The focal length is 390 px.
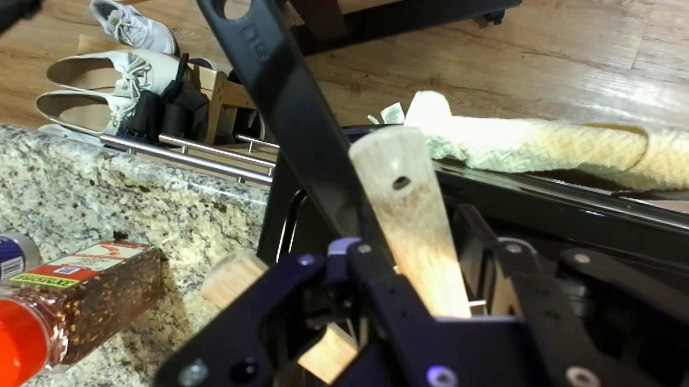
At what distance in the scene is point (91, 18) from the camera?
1.157m

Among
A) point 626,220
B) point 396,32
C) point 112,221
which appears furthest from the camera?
point 396,32

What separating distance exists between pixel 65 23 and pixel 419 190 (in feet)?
4.664

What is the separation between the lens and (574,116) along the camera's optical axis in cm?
111.2

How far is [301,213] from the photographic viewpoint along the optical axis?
0.933 ft

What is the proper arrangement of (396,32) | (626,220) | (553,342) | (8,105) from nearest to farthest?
(553,342), (626,220), (396,32), (8,105)

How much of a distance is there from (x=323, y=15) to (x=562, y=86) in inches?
27.20

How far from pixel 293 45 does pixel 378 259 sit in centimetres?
10.2

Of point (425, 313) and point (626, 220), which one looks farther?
point (626, 220)

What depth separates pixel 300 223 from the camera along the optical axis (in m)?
0.286

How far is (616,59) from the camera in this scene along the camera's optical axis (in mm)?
1085

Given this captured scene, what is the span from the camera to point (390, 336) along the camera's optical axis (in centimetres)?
8.1

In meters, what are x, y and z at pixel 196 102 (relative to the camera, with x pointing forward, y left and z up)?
(0.702, 0.267, 0.164)

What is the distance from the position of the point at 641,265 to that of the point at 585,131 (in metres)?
0.117

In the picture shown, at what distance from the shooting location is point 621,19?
1070 mm

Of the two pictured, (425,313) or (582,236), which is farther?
(582,236)

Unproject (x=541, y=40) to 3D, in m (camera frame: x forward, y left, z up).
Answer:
(1.089, -0.535, 0.426)

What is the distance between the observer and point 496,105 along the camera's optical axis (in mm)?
1121

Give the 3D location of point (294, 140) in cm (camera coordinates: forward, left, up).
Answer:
(17.6, 2.4, 2.4)

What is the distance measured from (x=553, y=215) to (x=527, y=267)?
0.579 ft

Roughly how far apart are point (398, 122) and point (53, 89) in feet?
3.861

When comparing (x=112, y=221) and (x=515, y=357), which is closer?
(x=515, y=357)

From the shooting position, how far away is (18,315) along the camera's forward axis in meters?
0.228
